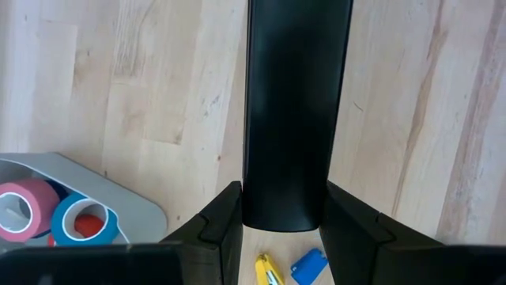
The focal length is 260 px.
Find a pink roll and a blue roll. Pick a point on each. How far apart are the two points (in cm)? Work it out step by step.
Pink roll: pixel (28, 196), depth ≈ 25.2 cm
Blue roll: pixel (76, 202), depth ≈ 26.4 cm
Difference across the image ≈ 4.0 cm
Depth difference = 26.4 - 25.2 = 1.2 cm
Straight-line distance = √(difference across the image² + depth difference²) = √(4.0² + 1.2²) = 4.2 cm
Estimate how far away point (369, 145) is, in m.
0.260
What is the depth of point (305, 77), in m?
0.079
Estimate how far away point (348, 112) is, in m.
0.260
